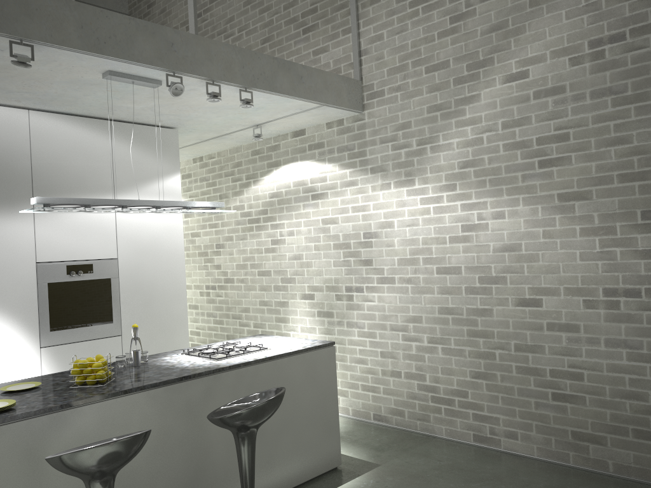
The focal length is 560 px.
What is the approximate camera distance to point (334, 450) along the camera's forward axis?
4338 mm

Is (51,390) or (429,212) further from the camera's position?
(429,212)

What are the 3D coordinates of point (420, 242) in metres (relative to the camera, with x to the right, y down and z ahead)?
(0.85, -0.01, 5.02)

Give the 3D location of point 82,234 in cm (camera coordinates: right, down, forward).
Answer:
(-212, -8, 491)

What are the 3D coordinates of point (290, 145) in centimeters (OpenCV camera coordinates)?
(-38, -108, 614)

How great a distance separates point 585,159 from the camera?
4.03 m

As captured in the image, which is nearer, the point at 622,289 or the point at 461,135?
the point at 622,289

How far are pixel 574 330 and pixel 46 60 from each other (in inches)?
160

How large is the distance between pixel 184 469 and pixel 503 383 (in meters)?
2.54

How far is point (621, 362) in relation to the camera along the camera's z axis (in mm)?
3903

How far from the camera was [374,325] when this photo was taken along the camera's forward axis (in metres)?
5.40

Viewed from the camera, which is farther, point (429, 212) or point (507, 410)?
point (429, 212)

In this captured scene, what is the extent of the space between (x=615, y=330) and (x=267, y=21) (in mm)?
4754

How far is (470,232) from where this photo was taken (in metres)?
4.68

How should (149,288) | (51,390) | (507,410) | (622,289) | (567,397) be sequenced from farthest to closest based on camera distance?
1. (149,288)
2. (507,410)
3. (567,397)
4. (622,289)
5. (51,390)

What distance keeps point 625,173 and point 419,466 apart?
2.60 m

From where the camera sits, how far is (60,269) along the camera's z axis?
187 inches

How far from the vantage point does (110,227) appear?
510 centimetres

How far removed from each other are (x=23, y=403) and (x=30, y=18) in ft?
7.10

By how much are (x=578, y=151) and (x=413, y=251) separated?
1617 millimetres

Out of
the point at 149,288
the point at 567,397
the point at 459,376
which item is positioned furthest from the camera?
the point at 149,288

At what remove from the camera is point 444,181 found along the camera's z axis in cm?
483

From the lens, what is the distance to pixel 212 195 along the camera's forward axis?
7.15 m
